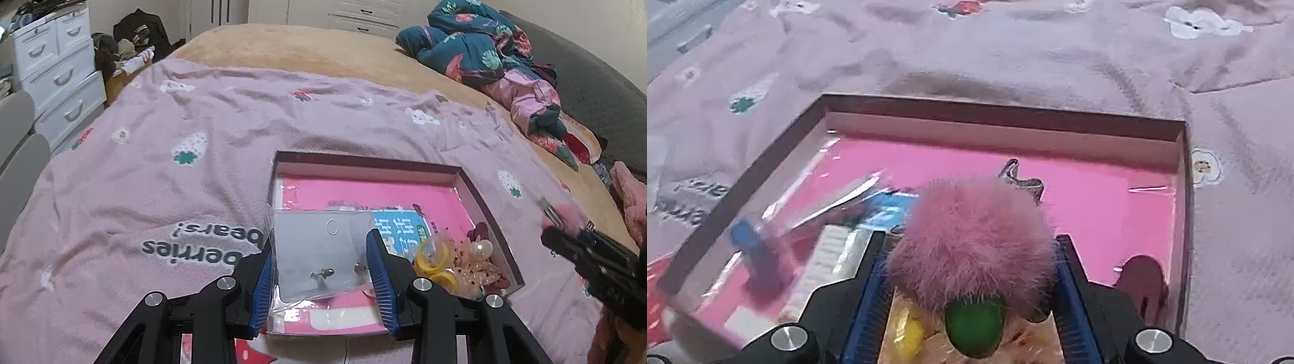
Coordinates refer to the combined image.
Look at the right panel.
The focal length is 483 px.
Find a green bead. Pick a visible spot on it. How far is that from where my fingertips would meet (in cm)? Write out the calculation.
Where the fingertips would meet: pixel (974, 260), depth ~ 12.9 cm
Green bead: pixel (973, 324), depth ~ 9.4 cm
Ahead = object depth - fingertip depth = 9.4 - 12.9 = -3.5 cm
Right of the fingertips ~ 0.0 cm
Down from the fingertips ~ 0.4 cm
Total distance = sqrt(ahead**2 + right**2 + down**2) = sqrt((-3.5)**2 + 0.0**2 + 0.4**2) = 3.5 cm
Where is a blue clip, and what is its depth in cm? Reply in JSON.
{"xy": [757, 242], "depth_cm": 27.1}
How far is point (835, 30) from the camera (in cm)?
59.6
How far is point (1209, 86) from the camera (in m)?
0.38
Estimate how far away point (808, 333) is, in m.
0.08
